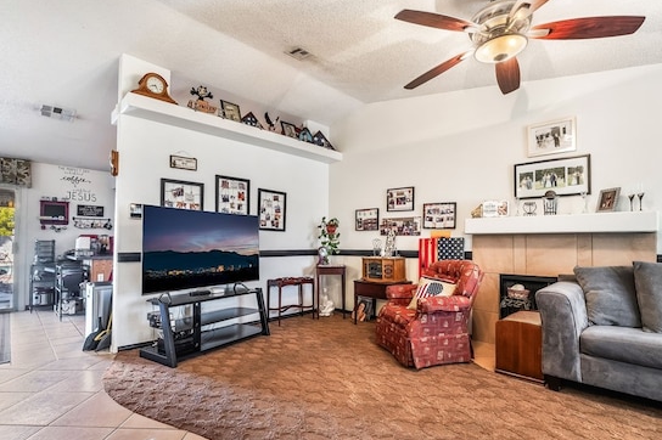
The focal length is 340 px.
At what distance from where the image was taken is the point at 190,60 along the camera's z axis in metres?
3.66

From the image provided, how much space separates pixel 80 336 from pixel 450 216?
473 cm

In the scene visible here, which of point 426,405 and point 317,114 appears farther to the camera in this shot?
point 317,114

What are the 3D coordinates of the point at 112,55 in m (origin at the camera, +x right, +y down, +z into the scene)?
(-2.15, -1.62, 3.44)

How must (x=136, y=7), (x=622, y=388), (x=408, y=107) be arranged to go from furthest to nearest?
(x=408, y=107) → (x=136, y=7) → (x=622, y=388)

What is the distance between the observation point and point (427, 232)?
14.6 ft

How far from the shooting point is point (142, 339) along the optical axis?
11.7ft

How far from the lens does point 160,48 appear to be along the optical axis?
11.2 feet

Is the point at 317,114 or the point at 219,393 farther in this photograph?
the point at 317,114

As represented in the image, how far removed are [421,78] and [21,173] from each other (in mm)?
6663

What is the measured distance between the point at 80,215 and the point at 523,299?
24.0 ft

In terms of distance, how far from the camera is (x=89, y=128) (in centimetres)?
483

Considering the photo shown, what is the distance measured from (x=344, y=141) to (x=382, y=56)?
6.65 ft

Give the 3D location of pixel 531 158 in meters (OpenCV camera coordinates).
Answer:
(2.16, -0.66, 3.72)

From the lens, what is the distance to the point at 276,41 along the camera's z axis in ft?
11.2

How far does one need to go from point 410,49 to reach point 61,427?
3979mm

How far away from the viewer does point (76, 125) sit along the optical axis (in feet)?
15.5

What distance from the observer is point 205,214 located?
3649 mm

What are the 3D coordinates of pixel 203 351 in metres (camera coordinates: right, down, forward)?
(-1.23, 1.28, 3.28)

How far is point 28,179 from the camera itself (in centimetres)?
588

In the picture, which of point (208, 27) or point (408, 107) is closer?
point (208, 27)

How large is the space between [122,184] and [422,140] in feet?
11.7

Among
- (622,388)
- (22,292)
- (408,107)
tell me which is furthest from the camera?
(22,292)
